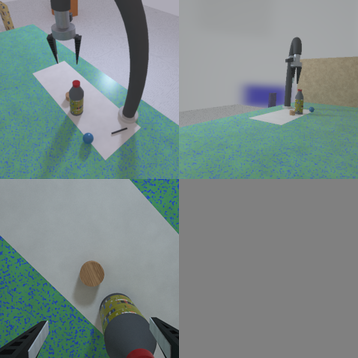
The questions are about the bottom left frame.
1. How far does the bottle at (125,329) sit from the gripper fingertips (centimeters)?
Looks like 9.6 centimetres.
2. Ignoring left-right and up-down, how far ahead of the fingers along the gripper's pointing direction is the cylinder at (91,273) (centimeters)?
Looks like 18.9 centimetres.
3. Q: in the gripper frame, how should the end effector translate to align with the cylinder at (91,273) (centimeters)?
0.9 centimetres left and 0.7 centimetres up should do it.
